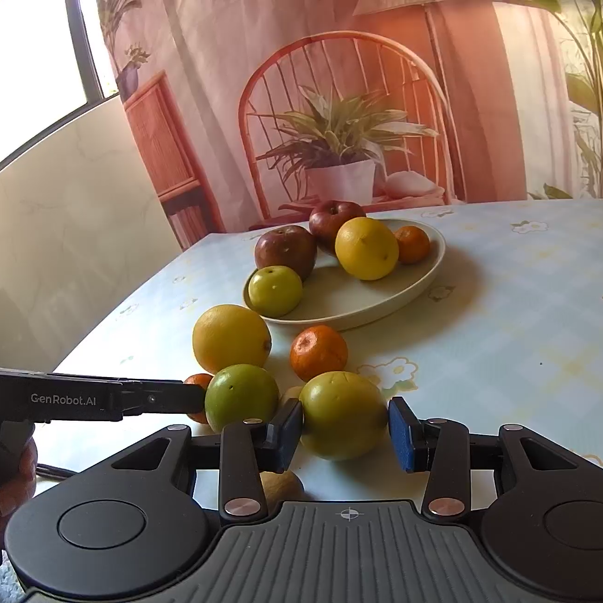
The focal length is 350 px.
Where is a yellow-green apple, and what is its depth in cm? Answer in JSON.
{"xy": [341, 414], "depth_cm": 12.7}
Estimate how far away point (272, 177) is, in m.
0.651
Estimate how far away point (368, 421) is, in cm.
13.0
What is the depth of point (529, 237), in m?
0.337
